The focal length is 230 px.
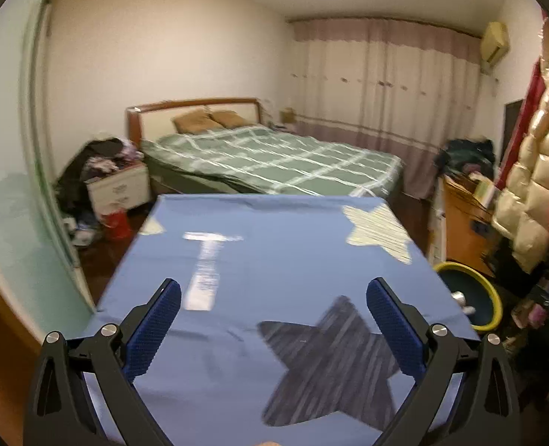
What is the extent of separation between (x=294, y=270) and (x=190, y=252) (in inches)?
7.77

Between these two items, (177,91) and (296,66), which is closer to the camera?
(177,91)

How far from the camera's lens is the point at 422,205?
2551 millimetres

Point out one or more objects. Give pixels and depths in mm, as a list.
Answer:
- bench (273, 257): 422 mm

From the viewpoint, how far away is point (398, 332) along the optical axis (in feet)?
0.24

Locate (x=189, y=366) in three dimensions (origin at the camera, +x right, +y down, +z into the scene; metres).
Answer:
(-0.101, 0.173, 0.222)

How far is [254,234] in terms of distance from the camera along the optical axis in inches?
18.94

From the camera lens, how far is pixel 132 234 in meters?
1.70

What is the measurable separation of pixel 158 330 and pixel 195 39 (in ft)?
9.89

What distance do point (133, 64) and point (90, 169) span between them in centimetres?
118.2

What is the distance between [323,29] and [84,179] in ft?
12.00

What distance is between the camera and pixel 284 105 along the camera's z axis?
137.45 inches

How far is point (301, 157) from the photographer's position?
68.82 inches

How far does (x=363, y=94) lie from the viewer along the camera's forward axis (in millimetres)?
2674

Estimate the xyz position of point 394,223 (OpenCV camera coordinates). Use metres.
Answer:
(0.309, 0.003, 0.538)

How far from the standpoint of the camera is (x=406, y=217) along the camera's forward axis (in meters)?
2.26

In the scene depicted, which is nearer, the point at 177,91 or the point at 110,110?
the point at 110,110

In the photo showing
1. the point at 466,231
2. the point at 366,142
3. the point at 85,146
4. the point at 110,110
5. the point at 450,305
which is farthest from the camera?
the point at 366,142
